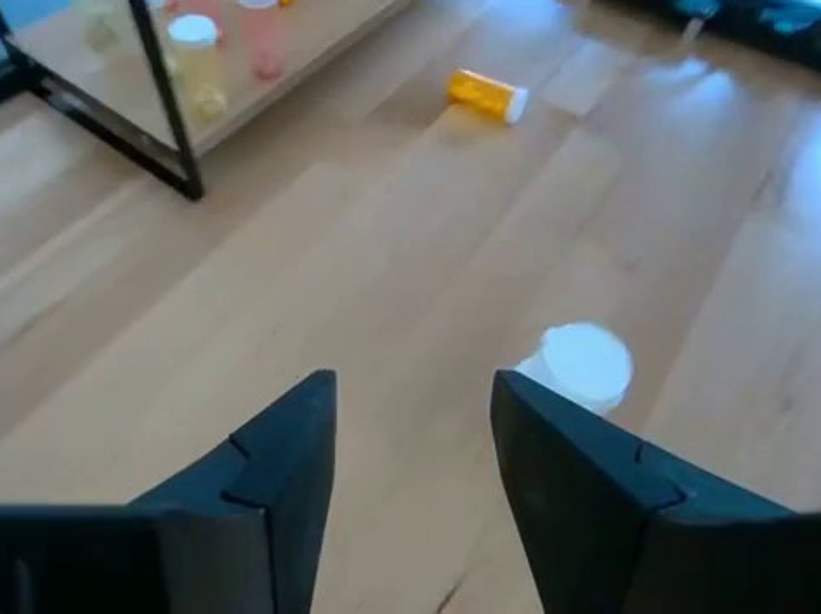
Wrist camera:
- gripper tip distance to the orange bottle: 410 millimeters
